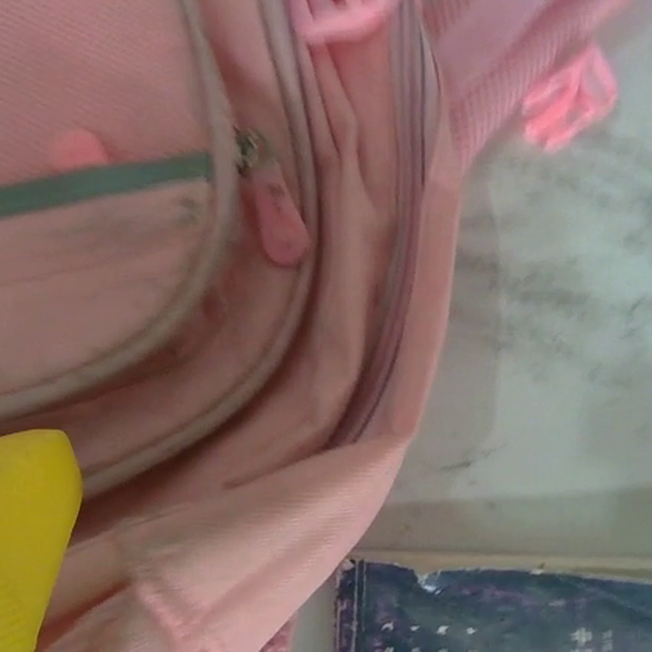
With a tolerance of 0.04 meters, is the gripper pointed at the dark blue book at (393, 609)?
no

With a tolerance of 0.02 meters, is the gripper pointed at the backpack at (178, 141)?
no

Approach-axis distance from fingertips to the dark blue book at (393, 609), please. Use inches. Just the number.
1.5

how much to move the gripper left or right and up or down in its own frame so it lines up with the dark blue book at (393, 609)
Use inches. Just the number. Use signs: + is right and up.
[0.3, -3.9]

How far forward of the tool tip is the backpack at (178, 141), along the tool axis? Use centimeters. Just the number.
9.3

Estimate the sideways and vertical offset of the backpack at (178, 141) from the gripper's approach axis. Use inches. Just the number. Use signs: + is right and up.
[-2.1, 1.0]

